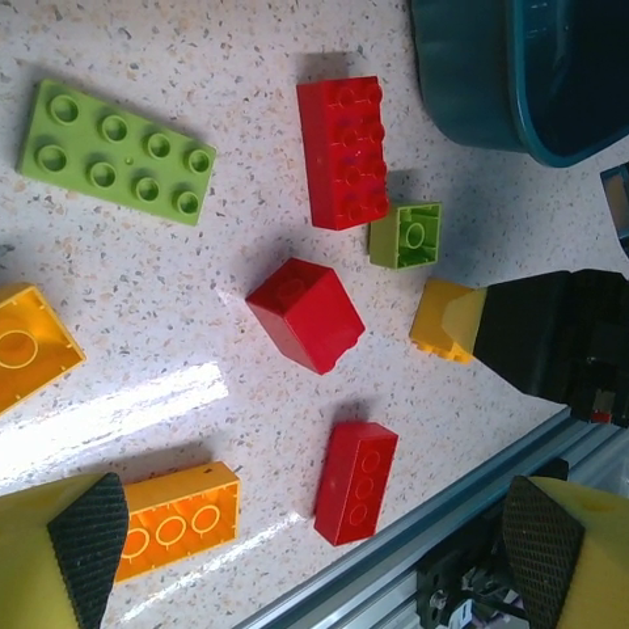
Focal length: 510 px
Q: Is it accurate to tell a viewer of this photo that the orange brick at pixel <180, 513> sits on the right side of the red brick at pixel <354, 481>?
1: yes
2: no
A: 2
Q: If the camera were centred on the orange brick at pixel <180, 513> and should pan to centre the red brick at pixel <354, 481>, which pan direction would be an error, left or right?
1: left
2: right
A: 1
